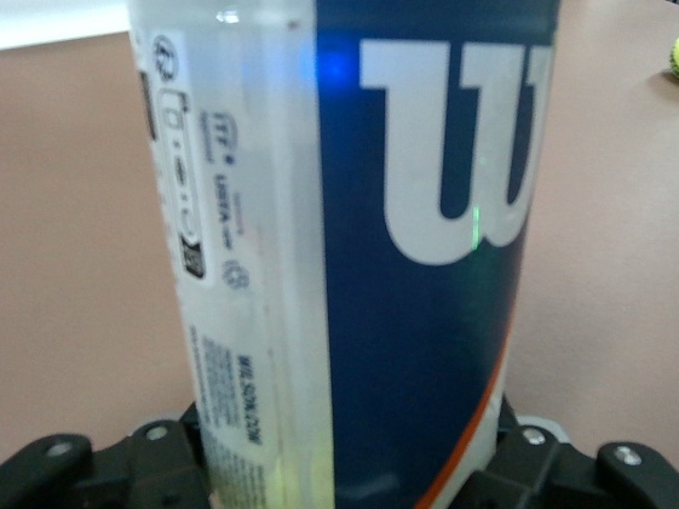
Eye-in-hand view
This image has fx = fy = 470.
Please say distance from gripper finger tip until the tennis-ball can. [centimetres]
Answer:
12.9 cm.
